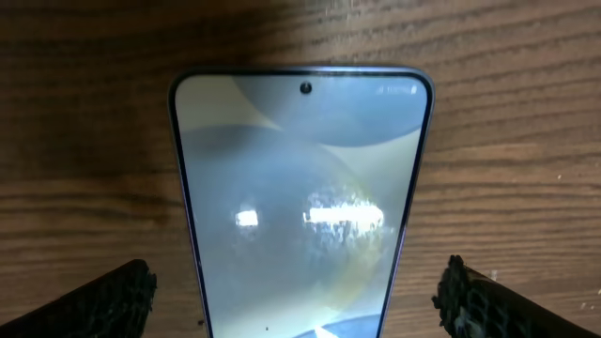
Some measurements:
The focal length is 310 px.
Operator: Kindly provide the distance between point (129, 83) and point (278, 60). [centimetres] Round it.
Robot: 4 centimetres
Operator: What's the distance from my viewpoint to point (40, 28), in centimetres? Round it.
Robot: 8 centimetres
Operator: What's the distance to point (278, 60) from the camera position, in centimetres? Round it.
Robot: 9 centimetres
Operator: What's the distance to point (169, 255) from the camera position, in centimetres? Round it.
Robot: 12 centimetres
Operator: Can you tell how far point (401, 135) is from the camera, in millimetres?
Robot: 93 millimetres
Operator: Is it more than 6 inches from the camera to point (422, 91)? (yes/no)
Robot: no
